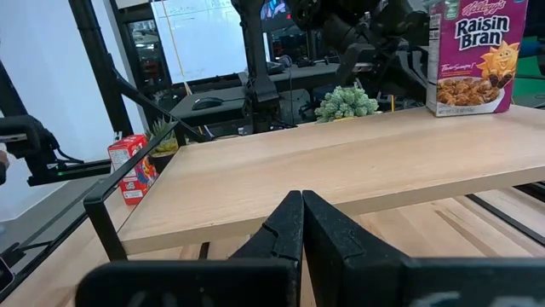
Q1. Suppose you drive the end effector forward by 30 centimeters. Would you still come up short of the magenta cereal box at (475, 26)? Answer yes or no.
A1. no

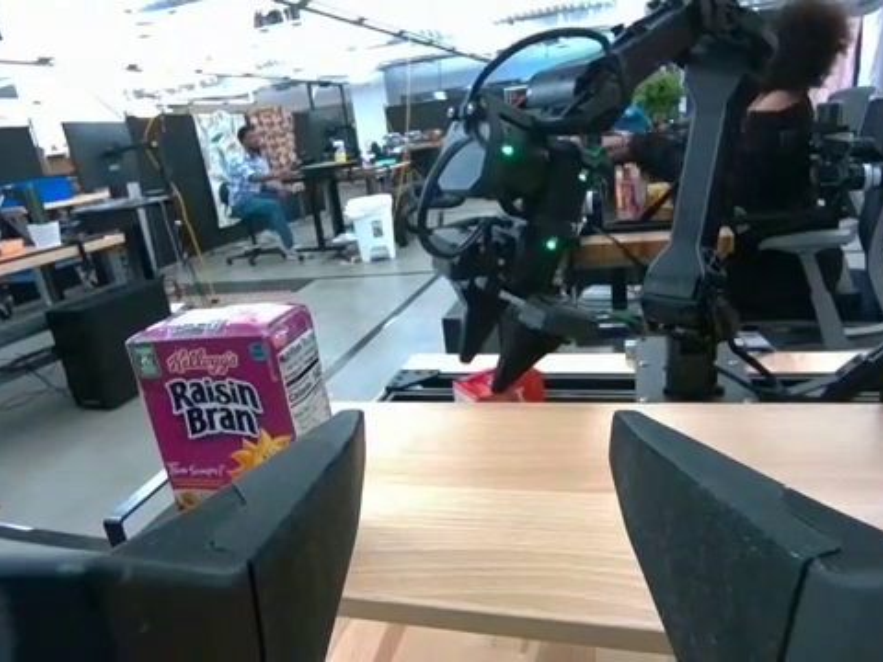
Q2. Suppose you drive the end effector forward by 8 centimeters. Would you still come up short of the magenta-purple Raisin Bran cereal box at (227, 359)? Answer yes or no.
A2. yes

